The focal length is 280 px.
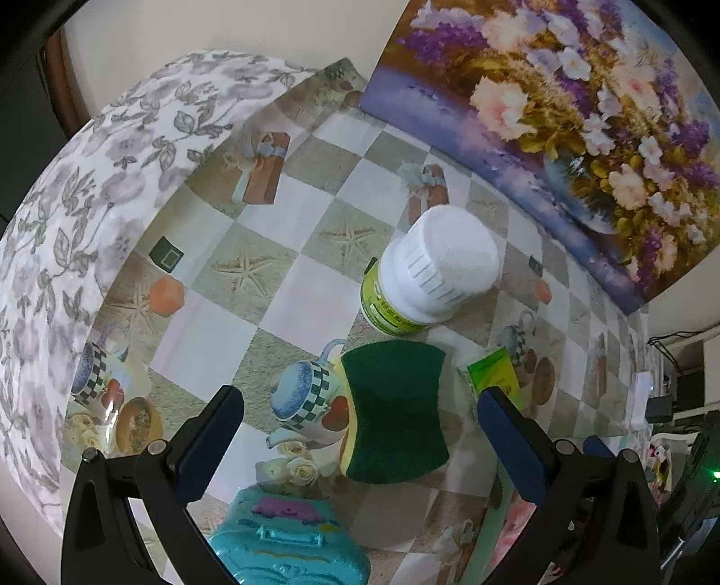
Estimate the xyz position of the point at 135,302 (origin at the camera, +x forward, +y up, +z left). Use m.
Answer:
(0.154, 0.005, 0.164)

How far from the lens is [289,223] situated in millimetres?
214

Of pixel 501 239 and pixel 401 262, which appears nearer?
pixel 401 262

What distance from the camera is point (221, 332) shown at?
0.179 m

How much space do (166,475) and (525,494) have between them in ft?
0.349

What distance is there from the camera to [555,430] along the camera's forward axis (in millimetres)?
231

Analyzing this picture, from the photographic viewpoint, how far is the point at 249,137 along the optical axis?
0.684ft

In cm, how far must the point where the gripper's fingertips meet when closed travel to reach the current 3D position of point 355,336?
7.6

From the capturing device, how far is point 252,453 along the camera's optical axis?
16.3 centimetres

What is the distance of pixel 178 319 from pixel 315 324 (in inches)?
4.08

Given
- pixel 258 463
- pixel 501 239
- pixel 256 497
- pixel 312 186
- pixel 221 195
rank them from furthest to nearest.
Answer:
pixel 501 239 → pixel 312 186 → pixel 221 195 → pixel 258 463 → pixel 256 497

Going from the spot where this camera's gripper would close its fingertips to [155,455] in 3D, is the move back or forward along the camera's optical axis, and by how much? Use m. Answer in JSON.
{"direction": "back", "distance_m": 0.074}

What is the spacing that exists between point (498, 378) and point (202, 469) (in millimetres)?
212

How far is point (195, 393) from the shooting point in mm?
162

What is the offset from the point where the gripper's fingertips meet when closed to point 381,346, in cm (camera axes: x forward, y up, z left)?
(4.7, 1.1, -1.5)

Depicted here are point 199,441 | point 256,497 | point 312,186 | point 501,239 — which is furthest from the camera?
point 501,239

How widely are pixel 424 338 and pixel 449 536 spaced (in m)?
0.188

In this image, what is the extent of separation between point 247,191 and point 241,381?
15.6cm

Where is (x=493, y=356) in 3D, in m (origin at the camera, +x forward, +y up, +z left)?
(0.205, -0.039, -0.111)

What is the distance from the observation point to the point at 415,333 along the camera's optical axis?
0.218 m

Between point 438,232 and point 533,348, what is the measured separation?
0.678ft

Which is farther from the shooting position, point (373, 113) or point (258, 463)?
point (373, 113)

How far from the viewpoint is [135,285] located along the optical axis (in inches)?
6.06

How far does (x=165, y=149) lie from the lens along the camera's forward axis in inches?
7.99

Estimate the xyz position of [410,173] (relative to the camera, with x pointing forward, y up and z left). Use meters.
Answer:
(0.266, 0.144, -0.055)

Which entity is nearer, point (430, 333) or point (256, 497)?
point (256, 497)

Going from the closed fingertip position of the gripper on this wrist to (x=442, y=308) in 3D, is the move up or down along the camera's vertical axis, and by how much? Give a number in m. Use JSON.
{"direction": "up", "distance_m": 0.035}
